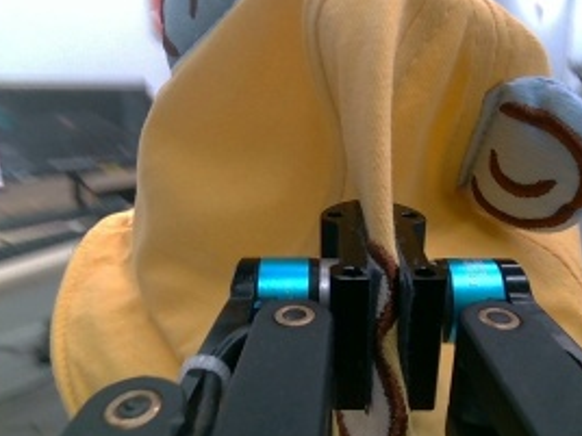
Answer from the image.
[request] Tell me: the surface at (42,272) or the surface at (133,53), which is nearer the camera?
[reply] the surface at (42,272)
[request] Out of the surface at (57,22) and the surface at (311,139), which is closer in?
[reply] the surface at (311,139)
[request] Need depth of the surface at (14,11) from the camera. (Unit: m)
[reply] 2.54m
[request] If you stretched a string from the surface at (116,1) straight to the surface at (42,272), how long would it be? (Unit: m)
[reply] 2.12m
